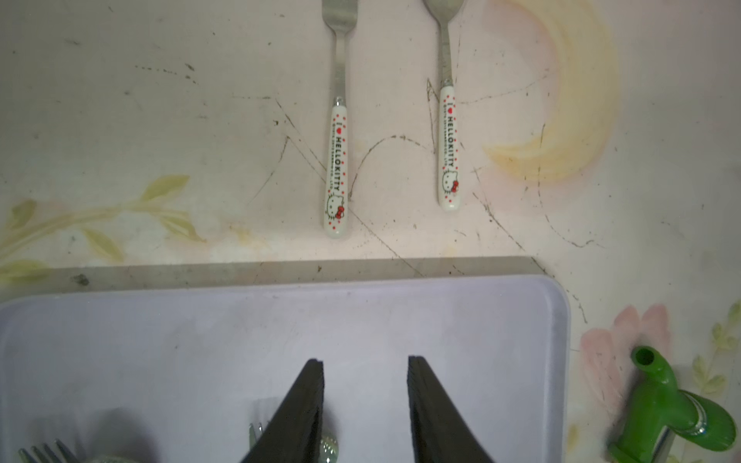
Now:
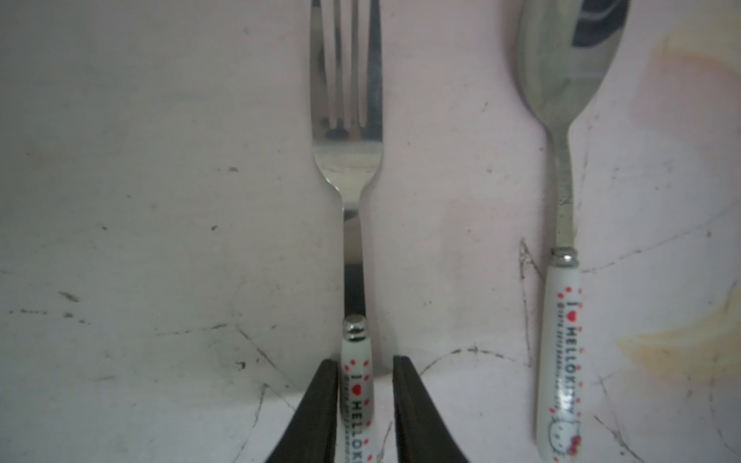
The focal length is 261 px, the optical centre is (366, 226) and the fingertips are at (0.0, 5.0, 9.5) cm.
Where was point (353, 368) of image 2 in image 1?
[337, 119]
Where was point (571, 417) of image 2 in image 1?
[452, 168]
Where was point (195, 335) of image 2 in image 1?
[253, 100]
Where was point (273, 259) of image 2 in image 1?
[298, 65]
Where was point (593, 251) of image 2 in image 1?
[465, 92]
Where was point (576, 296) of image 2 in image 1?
[452, 100]
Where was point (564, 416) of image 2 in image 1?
[449, 168]
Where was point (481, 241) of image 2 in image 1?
[406, 75]
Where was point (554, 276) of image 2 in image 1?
[442, 92]
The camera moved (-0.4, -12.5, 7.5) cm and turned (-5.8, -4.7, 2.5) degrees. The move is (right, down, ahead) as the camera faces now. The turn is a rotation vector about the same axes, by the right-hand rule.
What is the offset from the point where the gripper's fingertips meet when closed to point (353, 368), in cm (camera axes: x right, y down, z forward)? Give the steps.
In image 1: (337, 119)
Lens distortion: small, but non-square pixels can throw off triangulation
Estimated depth ~ 8.8 cm
Right of the camera ~ -0.4 cm
Down from the camera ~ 4.5 cm
From the fingertips = (right, down, depth) - fingertips = (-0.4, 4.5, 8.8) - (0.0, 5.0, 9.5) = (-0.4, -0.5, -0.7) cm
Between the fingers? yes
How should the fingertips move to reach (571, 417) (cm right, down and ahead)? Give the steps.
In image 1: (452, 168)
Lens distortion: small
Without the rotation = (452, 168) rotated by (5.8, 4.7, -2.5) degrees = (476, 133)
Parallax in y = 133 - 417 = -284 px
Pixels from centre = 133 - 226 = -93 px
Depth = (focal length * move down - pixels from centre * move ahead) / parallax = (261 * (-12.5) - (-93) * 7.5) / (-284) = (-3262.5 - (-697.5)) / (-284) = -2565 / (-284) = 9.0 cm
Right of the camera ~ 7.1 cm
Down from the camera ~ 6.2 cm
From the fingertips = (right, down, depth) - fingertips = (7.1, 6.2, 9.0) - (0.0, 5.0, 9.5) = (7.1, 1.2, -0.5) cm
Between the fingers? no
